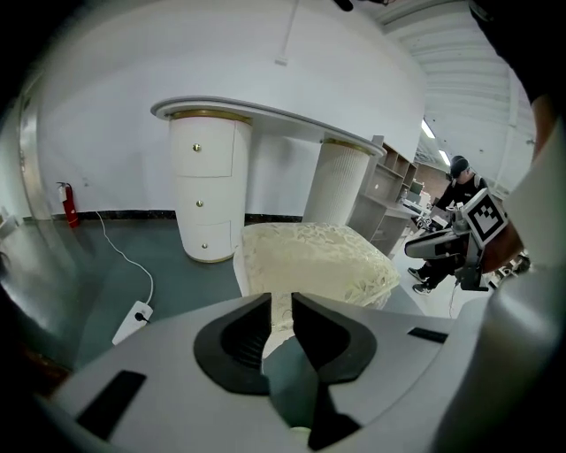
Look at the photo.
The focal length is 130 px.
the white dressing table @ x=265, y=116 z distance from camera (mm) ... 394
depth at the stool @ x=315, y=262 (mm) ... 226
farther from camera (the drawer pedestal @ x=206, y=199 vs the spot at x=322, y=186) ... spot at x=322, y=186
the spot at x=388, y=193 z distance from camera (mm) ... 1250
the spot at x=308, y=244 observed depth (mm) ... 262
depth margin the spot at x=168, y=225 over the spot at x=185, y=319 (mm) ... 742
